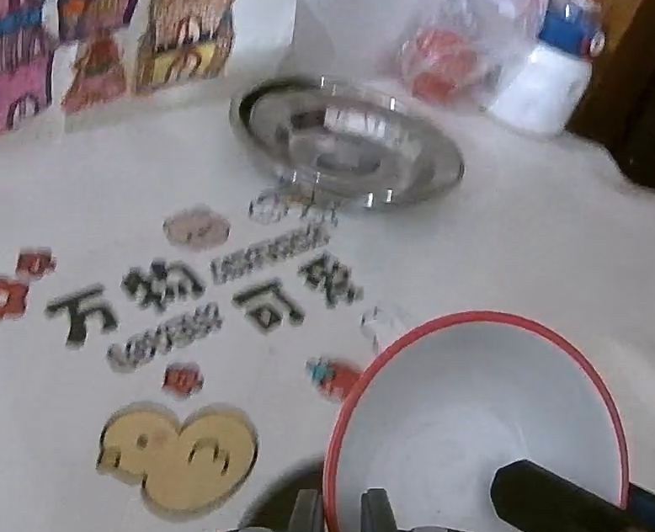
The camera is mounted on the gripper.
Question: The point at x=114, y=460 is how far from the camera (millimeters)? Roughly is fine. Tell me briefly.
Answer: Its depth is about 251 mm.

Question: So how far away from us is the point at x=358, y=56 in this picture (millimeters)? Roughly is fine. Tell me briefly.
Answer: I'd say 589 mm.

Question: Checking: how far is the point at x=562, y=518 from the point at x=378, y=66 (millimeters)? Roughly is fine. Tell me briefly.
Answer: The distance is about 541 mm.

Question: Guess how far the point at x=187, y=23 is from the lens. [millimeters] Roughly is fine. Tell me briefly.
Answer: Roughly 430 mm from the viewpoint.

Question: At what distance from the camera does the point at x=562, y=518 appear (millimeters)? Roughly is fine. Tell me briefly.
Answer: 140 mm or so.

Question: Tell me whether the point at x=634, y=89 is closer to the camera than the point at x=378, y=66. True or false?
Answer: False.

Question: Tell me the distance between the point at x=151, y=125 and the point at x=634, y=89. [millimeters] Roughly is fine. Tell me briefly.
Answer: 652 mm

